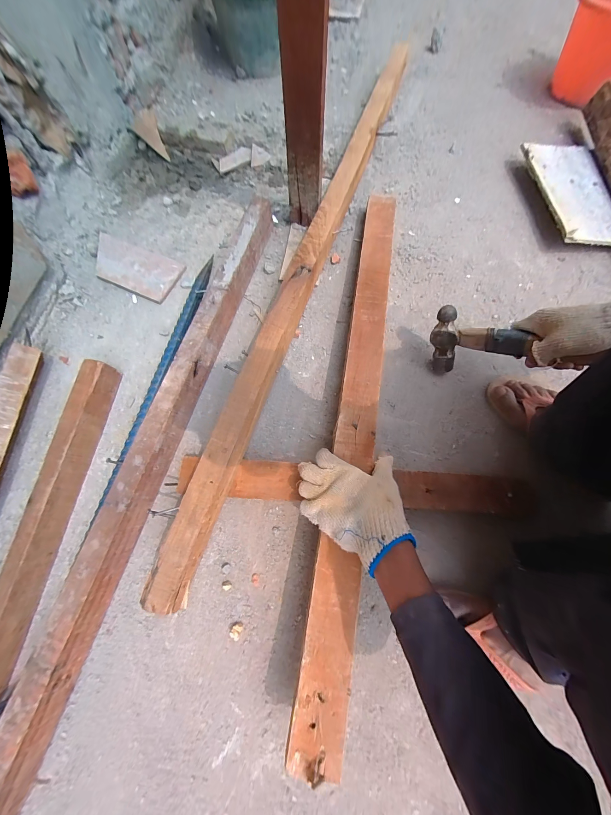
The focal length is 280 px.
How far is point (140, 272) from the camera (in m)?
0.557
